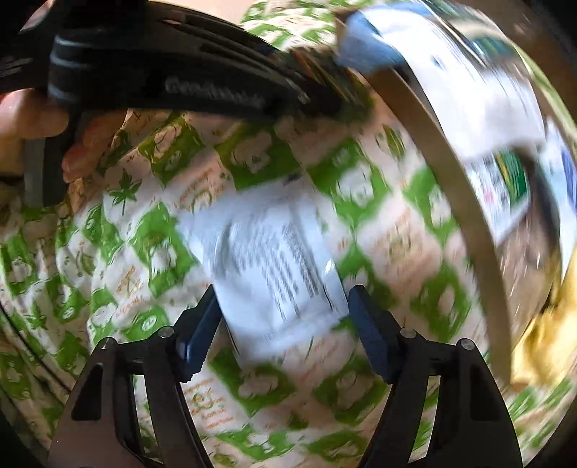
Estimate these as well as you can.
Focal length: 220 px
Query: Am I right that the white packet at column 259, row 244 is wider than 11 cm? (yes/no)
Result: No
